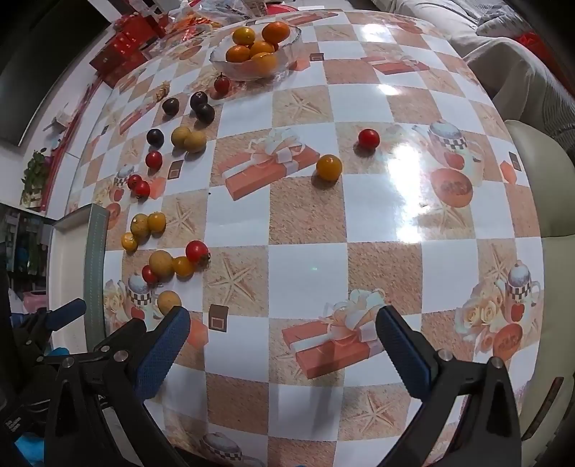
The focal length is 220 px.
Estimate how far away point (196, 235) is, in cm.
21.1
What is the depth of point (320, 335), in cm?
17.1
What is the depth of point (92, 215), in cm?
21.8
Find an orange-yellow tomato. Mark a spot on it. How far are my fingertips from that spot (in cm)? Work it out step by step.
Where the fingertips would meet: pixel (284, 306), depth ~ 12.9 cm
Orange-yellow tomato: pixel (328, 167), depth ~ 17.6 cm
Forward = object depth - fingertip depth = 17.6 - 12.9 = 4.7 cm
Right of the fingertips ~ 3.8 cm
Down from the fingertips ~ -10.2 cm
Distance = sqrt(forward**2 + right**2 + down**2) = sqrt(4.7**2 + 3.8**2 + (-10.2)**2) = 11.9 cm
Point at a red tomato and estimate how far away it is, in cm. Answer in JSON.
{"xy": [196, 250], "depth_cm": 18.6}
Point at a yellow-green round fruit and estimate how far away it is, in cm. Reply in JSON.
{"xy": [180, 133], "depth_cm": 21.7}
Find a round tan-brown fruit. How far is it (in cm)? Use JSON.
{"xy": [168, 299], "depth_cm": 18.5}
